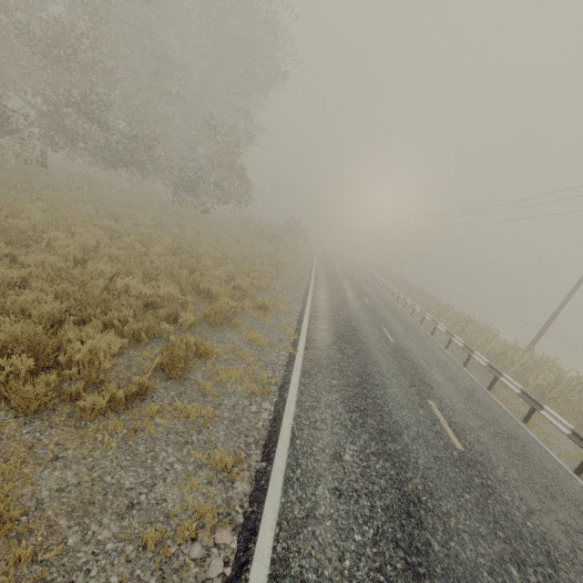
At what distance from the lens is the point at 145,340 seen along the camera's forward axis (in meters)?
5.67

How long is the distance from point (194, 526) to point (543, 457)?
863cm

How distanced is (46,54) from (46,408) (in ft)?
54.1

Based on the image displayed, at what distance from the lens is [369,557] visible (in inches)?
127

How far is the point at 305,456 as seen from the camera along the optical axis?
4.31 m

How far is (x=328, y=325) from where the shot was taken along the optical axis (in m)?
10.7

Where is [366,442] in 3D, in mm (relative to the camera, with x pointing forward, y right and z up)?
(5094, 1313, -2634)

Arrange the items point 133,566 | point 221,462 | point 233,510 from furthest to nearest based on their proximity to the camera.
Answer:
point 221,462 → point 233,510 → point 133,566

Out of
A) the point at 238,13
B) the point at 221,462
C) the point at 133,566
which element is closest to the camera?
the point at 133,566

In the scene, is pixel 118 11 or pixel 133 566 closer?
pixel 133 566

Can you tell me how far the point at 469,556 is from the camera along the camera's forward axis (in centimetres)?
367

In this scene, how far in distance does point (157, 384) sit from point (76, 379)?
1.11 metres

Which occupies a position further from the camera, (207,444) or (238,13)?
(238,13)

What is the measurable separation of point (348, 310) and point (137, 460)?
11644mm

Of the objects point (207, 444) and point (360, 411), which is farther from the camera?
point (360, 411)

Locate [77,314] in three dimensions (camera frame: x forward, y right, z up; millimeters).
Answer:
(5652, -4142, -450)

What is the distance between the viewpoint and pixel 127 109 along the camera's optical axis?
18.0 m

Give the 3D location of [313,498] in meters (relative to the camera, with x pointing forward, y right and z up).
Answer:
(3.69, 0.28, -2.62)

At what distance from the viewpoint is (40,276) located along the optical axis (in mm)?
6348

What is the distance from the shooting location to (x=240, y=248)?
18.2 m

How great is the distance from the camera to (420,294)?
27.6 m

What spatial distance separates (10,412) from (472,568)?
5.85 metres

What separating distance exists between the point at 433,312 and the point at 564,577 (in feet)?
64.5
